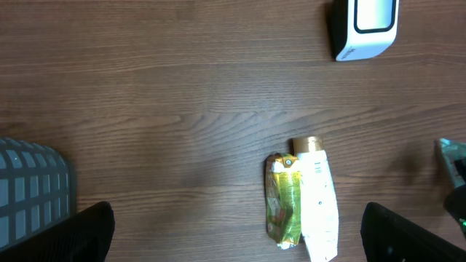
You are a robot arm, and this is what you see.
### Going 20 centimetres along the direction the fingers point: short of the grey basket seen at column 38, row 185 still? Write 1 for yes and 0 for no.
0

### how much do we shift the wrist sideways to center the fingers on the grey basket
No need to be exact. Don't use digits.
twenty-three centimetres to the left

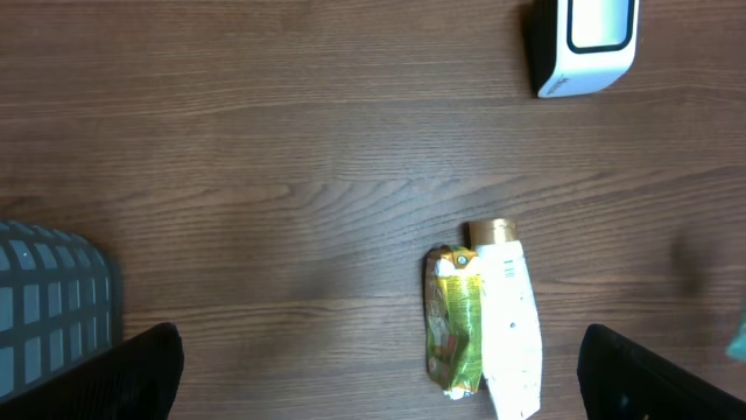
### Going 9.6 centimetres along the direction the fingers point: short of the grey basket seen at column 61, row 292 still? Write 1 for yes and 0 for no.
1

### how much do we shift the wrist sideways to center the fingers on the grey basket
No need to be exact. Don't use digits.
twenty-three centimetres to the left

